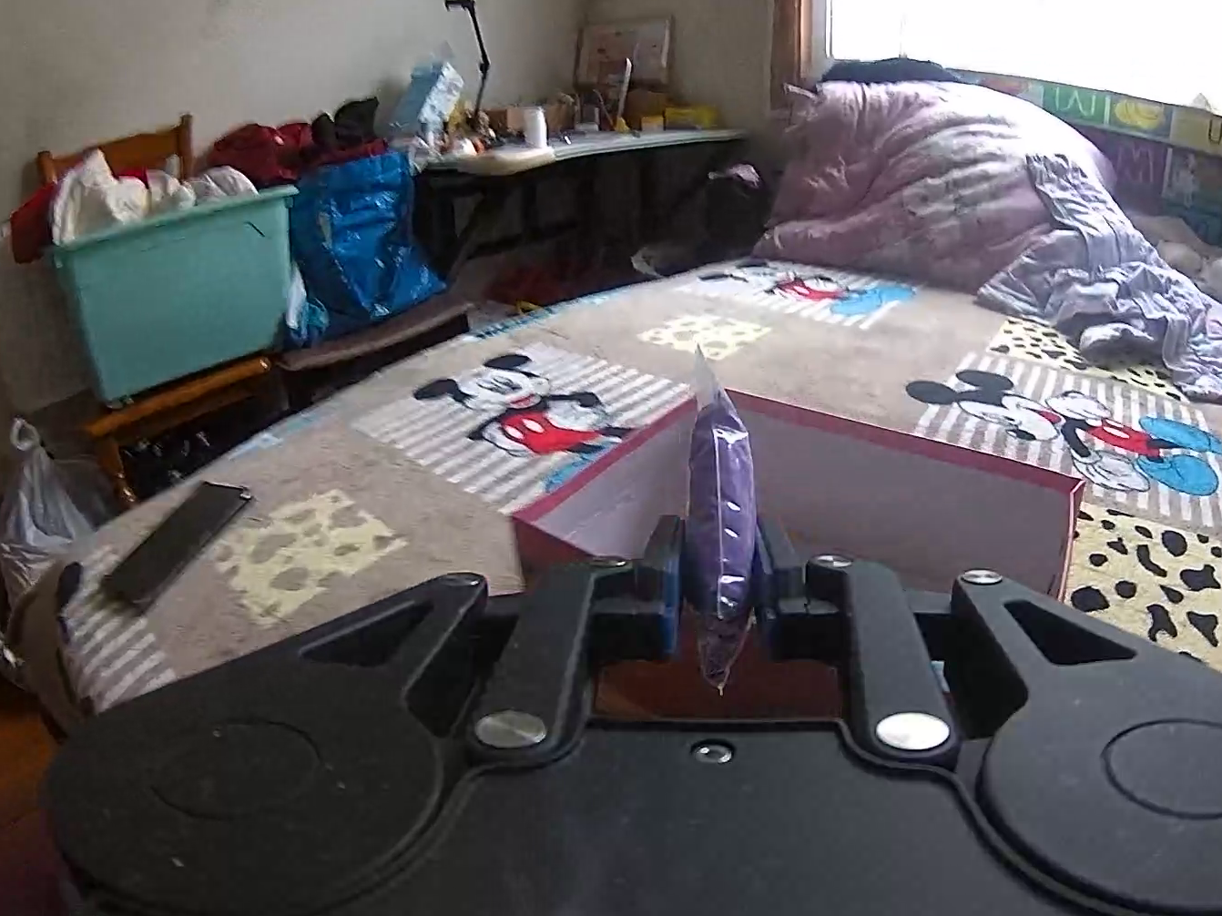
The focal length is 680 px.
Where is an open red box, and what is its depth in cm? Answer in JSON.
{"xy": [891, 489], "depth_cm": 45.1}
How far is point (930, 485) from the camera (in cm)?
43.5
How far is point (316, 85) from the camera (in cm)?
141.5
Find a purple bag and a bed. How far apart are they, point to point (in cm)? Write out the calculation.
Purple bag: pixel (719, 508), depth ≈ 12.1 cm
Bed: pixel (346, 544), depth ≈ 47.0 cm
Offset in the image plane ≈ 31.2 cm
Depth offset = 47.0 - 12.1 = 34.9 cm
Total distance = √(offset in the image plane² + depth offset²) = √(31.2² + 34.9²) = 46.8 cm
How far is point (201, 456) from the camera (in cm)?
96.1
